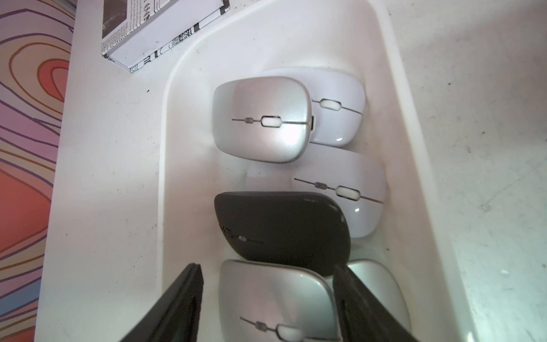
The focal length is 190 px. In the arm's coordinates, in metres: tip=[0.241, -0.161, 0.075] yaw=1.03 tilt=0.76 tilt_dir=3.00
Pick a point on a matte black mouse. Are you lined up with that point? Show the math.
Matte black mouse: at (280, 228)
Where the gripper would land if lowered straight down: (286, 266)
Gap right in the image ≈ -0.005 m
Gap up in the image ≈ 0.019 m
Image right, in the arm's axes = (cos(yaw), sin(yaw)) = (cos(1.03), sin(1.03)) = (0.515, 0.857)
Image up, in the arm's axes = (-sin(yaw), cos(yaw)) = (-0.857, 0.515)
Move = gap right × image right + gap up × image up = -0.005 × (0.515, 0.857) + 0.019 × (-0.857, 0.515) = (-0.019, 0.006) m
Goal = tip + move = (0.241, -0.161) + (-0.019, 0.006) = (0.222, -0.155) m
Length of the move = √((-0.019)² + 0.006²) = 0.01992 m
Lined up (within 0.02 m)? 0.01992 < 0.02, so yes
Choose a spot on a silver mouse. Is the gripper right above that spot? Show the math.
Silver mouse: at (275, 299)
Where the gripper would land if lowered straight down: (286, 266)
Gap right in the image ≈ -0.008 m
Gap up in the image ≈ -0.018 m
Image right, in the arm's axes = (cos(yaw), sin(yaw)) = (cos(1.03), sin(1.03)) = (0.515, 0.857)
Image up, in the arm's axes = (-sin(yaw), cos(yaw)) = (-0.857, 0.515)
Move = gap right × image right + gap up × image up = -0.008 × (0.515, 0.857) + (-0.018) × (-0.857, 0.515) = (0.011, -0.016) m
Goal = tip + move = (0.241, -0.161) + (0.011, -0.016) = (0.252, -0.177) m
Length of the move = √(0.011² + (-0.016)²) = 0.019 m
Lined up (within 0.02 m)? 0.019 < 0.02, so yes
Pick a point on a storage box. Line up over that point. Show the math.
Storage box: at (165, 178)
Where the gripper would land if lowered straight down: (286, 266)
Gap right in the image ≈ -0.086 m
Gap up in the image ≈ 0.052 m
Image right, in the arm's axes = (cos(yaw), sin(yaw)) = (cos(1.03), sin(1.03)) = (0.515, 0.857)
Image up, in the arm's axes = (-sin(yaw), cos(yaw)) = (-0.857, 0.515)
Move = gap right × image right + gap up × image up = -0.086 × (0.515, 0.857) + 0.052 × (-0.857, 0.515) = (-0.089, -0.047) m
Goal = tip + move = (0.241, -0.161) + (-0.089, -0.047) = (0.152, -0.208) m
Length of the move = √((-0.089)² + (-0.047)²) = 0.101 m
Lined up before moving (within 0.02 m)? 0.101 ≥ 0.02, so no
